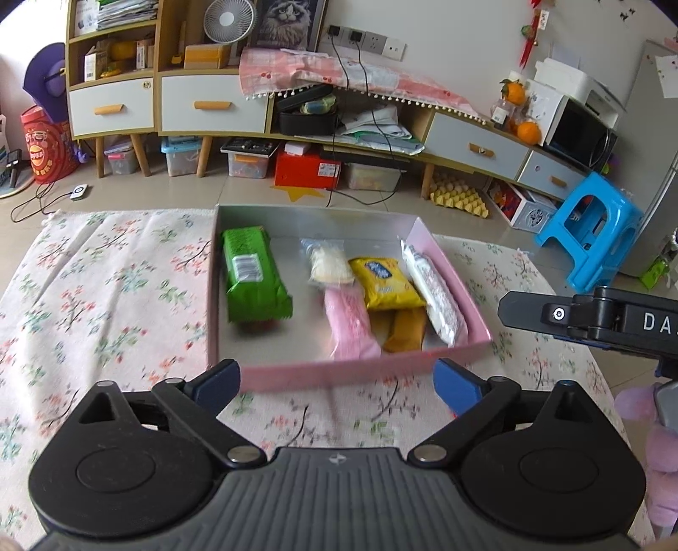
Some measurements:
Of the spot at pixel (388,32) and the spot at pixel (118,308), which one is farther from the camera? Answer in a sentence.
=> That's the spot at pixel (388,32).
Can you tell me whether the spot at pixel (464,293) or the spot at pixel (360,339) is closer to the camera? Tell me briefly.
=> the spot at pixel (360,339)
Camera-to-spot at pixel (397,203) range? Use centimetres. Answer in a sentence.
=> That's 113.8 centimetres.
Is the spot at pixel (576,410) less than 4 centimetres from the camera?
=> No
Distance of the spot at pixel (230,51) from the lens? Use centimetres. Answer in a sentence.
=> The camera is 78.6 centimetres from the spot at pixel (230,51).
